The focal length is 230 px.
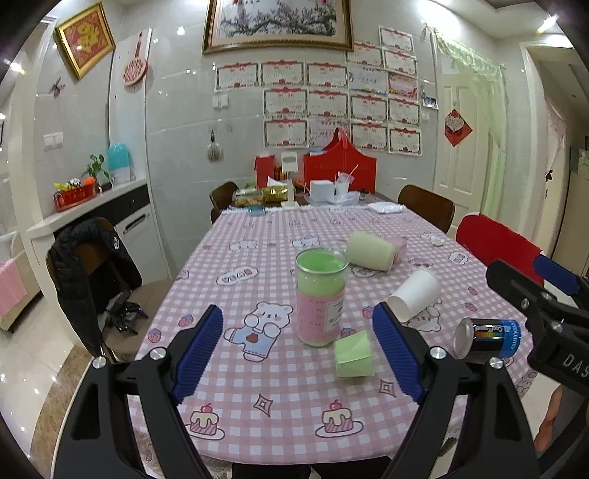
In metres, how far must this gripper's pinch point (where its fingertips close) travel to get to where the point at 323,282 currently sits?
0.136

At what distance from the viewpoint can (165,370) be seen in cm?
6.5

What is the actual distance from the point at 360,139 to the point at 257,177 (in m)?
0.710

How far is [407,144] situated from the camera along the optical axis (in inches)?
52.72

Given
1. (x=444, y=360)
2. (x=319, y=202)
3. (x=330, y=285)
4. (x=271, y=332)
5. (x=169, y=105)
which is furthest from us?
(x=169, y=105)

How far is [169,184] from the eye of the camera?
1.330 m

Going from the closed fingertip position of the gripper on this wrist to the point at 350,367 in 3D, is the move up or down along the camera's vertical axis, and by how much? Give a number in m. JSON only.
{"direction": "down", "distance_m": 0.109}

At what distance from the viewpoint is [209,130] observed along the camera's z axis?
3.992 ft

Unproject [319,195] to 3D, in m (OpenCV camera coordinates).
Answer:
(0.109, -0.235, 1.044)

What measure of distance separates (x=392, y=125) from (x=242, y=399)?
1617 mm

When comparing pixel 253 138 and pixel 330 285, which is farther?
pixel 253 138

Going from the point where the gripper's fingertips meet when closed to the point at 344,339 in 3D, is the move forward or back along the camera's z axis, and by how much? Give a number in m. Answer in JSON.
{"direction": "forward", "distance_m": 0.136}

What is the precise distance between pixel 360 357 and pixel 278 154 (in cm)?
131.1

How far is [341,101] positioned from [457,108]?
156.1cm

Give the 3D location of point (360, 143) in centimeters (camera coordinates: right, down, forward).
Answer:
(41.8, -66.5, 132.7)

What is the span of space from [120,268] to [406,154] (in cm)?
184.2

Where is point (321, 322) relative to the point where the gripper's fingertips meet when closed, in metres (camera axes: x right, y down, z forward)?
(0.033, 0.067, 0.158)

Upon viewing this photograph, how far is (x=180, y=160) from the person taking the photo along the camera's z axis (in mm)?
1275

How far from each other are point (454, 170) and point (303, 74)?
185.4 centimetres

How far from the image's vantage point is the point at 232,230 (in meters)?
0.733

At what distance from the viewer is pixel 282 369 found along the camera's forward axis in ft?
0.910

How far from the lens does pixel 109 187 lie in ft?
3.308

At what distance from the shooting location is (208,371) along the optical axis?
0.266m

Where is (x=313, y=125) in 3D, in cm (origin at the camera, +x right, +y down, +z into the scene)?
(10.5, -74.7, 126.1)

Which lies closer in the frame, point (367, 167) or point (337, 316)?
point (337, 316)

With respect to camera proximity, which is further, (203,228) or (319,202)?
(203,228)

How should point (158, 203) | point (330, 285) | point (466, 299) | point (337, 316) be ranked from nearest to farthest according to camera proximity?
point (330, 285) → point (337, 316) → point (466, 299) → point (158, 203)
